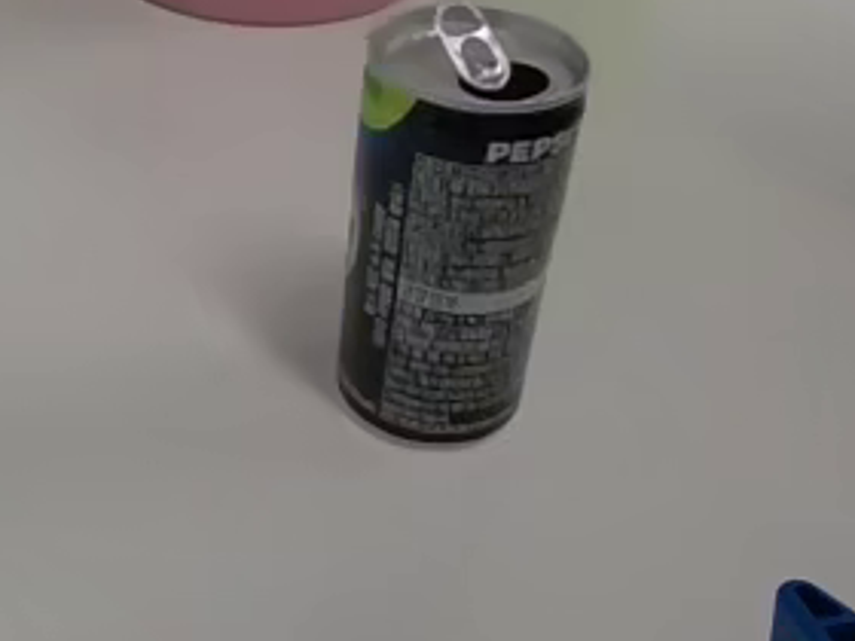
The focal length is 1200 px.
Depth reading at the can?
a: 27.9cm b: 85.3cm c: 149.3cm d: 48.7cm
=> a
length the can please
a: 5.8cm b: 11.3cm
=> b
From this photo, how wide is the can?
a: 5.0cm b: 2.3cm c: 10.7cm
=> a
